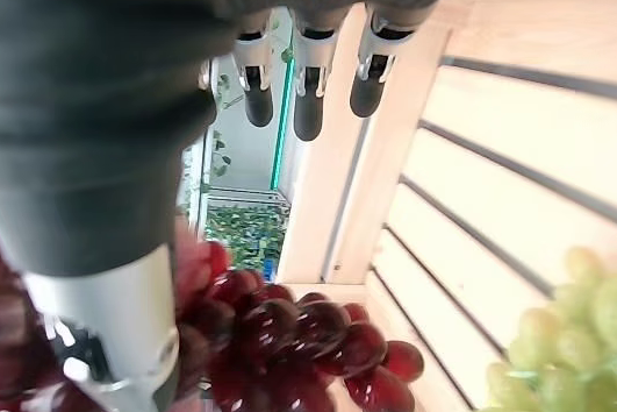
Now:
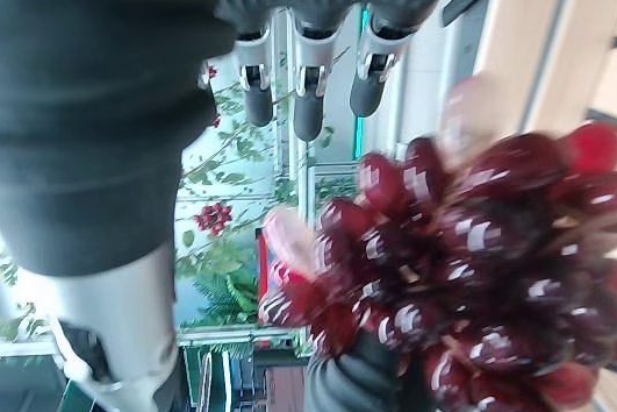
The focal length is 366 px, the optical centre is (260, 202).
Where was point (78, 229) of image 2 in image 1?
on the gripper
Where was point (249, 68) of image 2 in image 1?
on the gripper
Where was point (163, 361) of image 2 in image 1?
on the gripper
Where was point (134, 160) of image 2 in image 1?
on the gripper
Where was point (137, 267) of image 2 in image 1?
on the gripper
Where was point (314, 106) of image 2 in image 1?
on the gripper
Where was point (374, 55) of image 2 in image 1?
on the gripper
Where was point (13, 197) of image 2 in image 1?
on the gripper
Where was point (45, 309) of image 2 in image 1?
on the gripper
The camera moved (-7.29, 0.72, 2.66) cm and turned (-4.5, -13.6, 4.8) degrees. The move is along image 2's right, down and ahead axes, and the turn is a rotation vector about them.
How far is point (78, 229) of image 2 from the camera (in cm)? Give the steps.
In image 1: it moves with the camera, so can't triangulate
Depth ~ 6.2 cm
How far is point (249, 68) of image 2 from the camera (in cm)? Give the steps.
In image 1: it moves with the camera, so can't triangulate
Depth ~ 16.4 cm
